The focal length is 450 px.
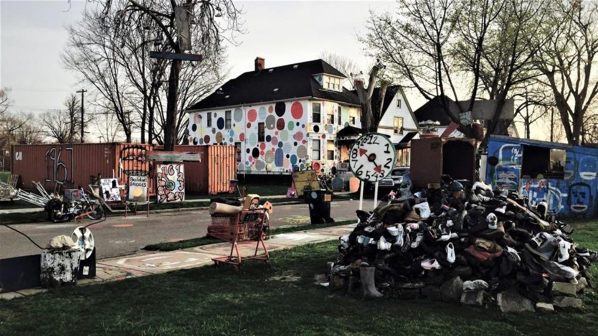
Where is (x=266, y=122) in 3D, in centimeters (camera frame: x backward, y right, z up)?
(-4047, -293, 405)

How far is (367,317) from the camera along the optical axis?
493cm

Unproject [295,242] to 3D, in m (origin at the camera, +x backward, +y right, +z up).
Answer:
(-10.38, -0.08, -1.73)

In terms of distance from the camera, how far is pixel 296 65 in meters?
43.2

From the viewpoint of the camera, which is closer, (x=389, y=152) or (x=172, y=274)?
(x=172, y=274)

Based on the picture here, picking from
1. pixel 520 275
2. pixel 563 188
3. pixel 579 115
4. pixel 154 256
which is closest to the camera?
pixel 520 275

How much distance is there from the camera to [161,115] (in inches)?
1501

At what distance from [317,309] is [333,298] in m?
0.54

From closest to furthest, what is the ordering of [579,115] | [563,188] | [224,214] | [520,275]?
[520,275], [224,214], [563,188], [579,115]

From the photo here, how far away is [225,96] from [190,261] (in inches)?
1516

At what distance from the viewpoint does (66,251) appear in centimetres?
632

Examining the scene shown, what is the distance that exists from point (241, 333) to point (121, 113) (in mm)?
34744

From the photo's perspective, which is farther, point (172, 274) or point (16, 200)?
point (16, 200)

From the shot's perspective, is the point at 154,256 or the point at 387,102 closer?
the point at 154,256

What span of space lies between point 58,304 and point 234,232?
2557mm

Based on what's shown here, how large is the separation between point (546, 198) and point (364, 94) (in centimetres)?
1143

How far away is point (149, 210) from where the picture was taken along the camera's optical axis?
18938mm

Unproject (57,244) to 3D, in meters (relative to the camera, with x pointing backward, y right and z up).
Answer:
(-6.33, -3.38, -1.07)

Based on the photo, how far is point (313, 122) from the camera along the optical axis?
38.3m

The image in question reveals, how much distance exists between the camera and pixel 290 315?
4.94 meters

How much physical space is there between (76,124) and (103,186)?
45.3 m

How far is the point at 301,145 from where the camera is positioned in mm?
38000

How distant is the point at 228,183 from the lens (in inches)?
1088
